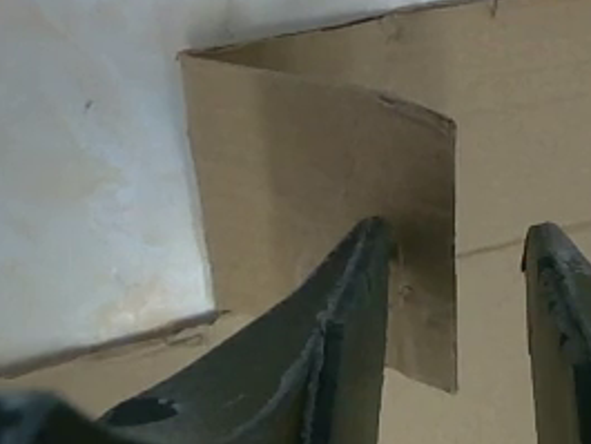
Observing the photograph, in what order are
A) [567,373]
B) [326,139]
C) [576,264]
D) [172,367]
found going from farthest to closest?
[172,367] > [326,139] > [576,264] > [567,373]

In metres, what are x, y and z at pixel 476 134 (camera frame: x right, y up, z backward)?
(0.040, 0.019, -0.192)

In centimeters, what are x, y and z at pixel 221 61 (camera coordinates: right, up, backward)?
(-1.4, 3.1, -17.3)

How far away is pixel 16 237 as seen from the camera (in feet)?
0.59

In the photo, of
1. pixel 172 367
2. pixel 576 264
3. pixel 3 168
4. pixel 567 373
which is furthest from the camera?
pixel 172 367

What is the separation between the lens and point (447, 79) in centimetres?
18.5

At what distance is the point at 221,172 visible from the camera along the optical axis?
17.5cm

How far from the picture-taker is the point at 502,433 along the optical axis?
22.7 centimetres

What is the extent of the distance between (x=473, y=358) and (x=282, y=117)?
0.09 m

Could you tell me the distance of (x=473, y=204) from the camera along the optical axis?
199 millimetres

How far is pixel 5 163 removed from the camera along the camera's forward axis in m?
0.17

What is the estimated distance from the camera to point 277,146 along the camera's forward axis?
16.1cm

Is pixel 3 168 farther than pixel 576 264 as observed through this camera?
Yes

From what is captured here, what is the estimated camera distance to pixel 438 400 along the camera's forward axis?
0.22 metres

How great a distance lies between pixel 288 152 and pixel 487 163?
0.188ft

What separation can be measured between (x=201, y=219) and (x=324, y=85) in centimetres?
5.0

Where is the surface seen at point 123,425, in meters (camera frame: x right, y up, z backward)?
(-0.013, -0.016, -0.074)

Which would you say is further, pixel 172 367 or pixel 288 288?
pixel 172 367

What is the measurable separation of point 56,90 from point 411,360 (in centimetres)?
8.2

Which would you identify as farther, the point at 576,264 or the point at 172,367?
the point at 172,367

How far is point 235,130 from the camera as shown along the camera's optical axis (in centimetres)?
16.7

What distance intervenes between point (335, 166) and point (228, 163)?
1.07 inches
